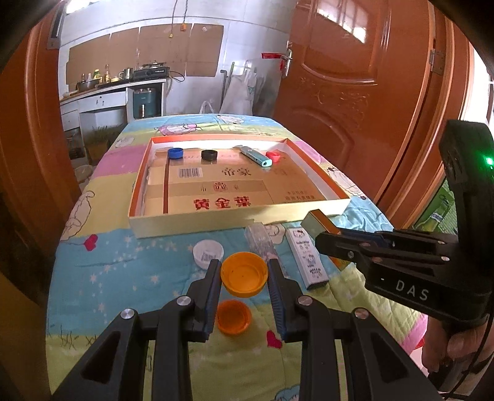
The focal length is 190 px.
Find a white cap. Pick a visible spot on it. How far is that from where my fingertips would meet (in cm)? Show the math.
Where the fingertips would meet: pixel (245, 265), depth ~ 13.1 cm
White cap: pixel (207, 253), depth ~ 18.4 cm
Ahead = object depth - fingertip depth = 18.4 - 13.1 = 5.3 cm
Right of the fingertips ~ -3.7 cm
Down from the fingertips ~ 0.3 cm
Distance = sqrt(ahead**2 + right**2 + down**2) = sqrt(5.3**2 + (-3.7)**2 + 0.3**2) = 6.5 cm
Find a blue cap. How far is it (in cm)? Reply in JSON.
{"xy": [175, 153], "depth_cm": 31.2}
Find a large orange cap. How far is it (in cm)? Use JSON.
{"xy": [243, 274], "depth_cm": 11.6}
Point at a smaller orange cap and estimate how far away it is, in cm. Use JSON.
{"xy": [233, 316], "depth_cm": 14.3}
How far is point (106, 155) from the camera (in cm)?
31.5
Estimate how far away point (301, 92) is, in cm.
80.4
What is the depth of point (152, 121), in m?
0.516
